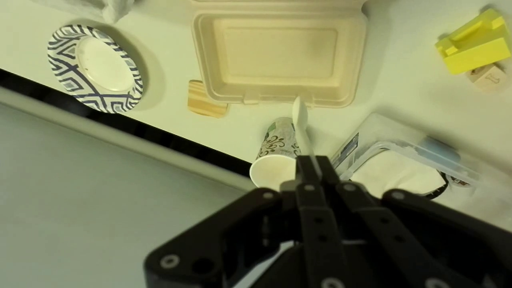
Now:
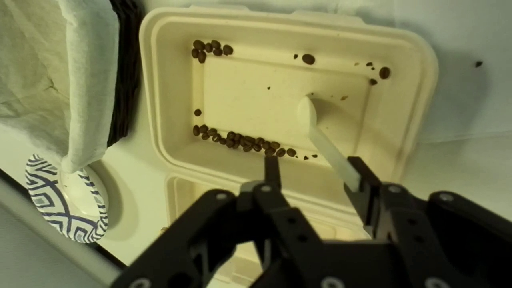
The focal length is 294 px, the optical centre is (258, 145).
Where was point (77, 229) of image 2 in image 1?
[112, 103]
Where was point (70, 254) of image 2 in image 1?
[105, 137]
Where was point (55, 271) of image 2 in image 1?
[99, 151]
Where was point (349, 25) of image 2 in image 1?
out of view
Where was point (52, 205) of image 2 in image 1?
[81, 87]
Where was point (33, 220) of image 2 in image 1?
[59, 117]
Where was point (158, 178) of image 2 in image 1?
[177, 32]
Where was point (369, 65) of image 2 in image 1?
out of view
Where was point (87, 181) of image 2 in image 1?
[116, 47]
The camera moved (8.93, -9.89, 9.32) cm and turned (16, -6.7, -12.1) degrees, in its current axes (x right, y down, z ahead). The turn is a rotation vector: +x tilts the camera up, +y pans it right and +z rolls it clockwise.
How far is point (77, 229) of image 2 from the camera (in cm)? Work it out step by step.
Same point in image 1: (112, 103)
Lens distortion: small
With the camera's turn undone = (112, 103) rotated by (-16, 6.7, 12.1) degrees = (157, 161)
Parallax in x = 157 − 77 = 80 px
Pixels from centre = 157 − 258 = -101 px
Depth = (focal length × move right − pixels from centre × move ahead) ÷ parallax = (294 × 8.93 − (-101) × 9.32) ÷ 80 = (2625.42 − (-941.32)) ÷ 80 = 3566.74 ÷ 80 = 44.6 cm
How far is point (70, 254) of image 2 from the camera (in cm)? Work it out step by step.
Same point in image 1: (105, 137)
Lens distortion: small
With the camera's turn undone = (105, 137) rotated by (-16, 6.7, 12.1) degrees = (141, 191)
Parallax in x = 141 − 70 = 71 px
Pixels from centre = 141 − 258 = -117 px
Depth = (focal length × move right − pixels from centre × move ahead) ÷ parallax = (294 × 8.93 − (-117) × 9.32) ÷ 71 = (2625.42 − (-1090.44)) ÷ 71 = 3715.86 ÷ 71 = 52.3 cm
